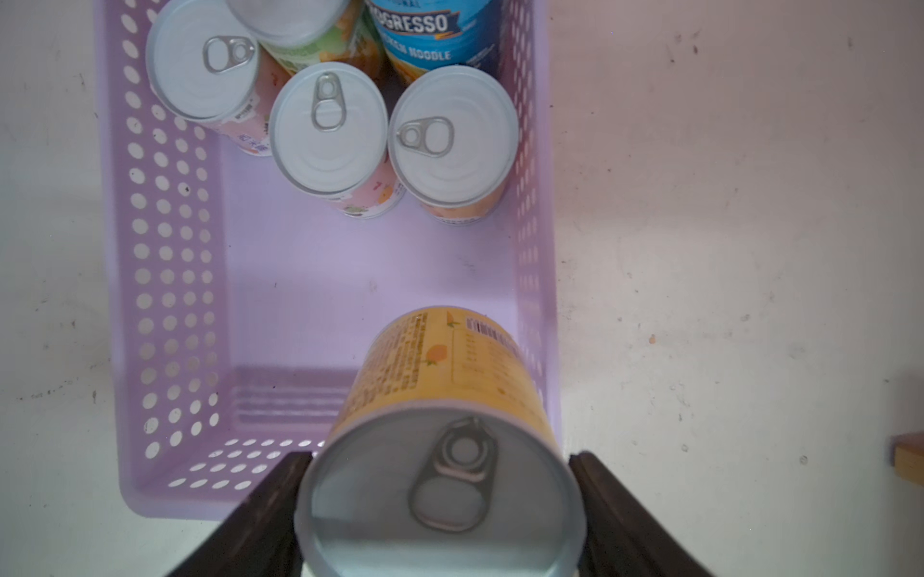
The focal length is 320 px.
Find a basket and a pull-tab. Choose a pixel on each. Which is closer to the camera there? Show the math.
Basket: at (258, 287), depth ~ 26.7 cm
Pull-tab: at (412, 133), depth ~ 19.3 cm
Compare the depths: 19.3 < 26.7
Closer: pull-tab
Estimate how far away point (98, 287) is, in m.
0.28
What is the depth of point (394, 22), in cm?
16.3
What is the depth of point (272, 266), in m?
0.27
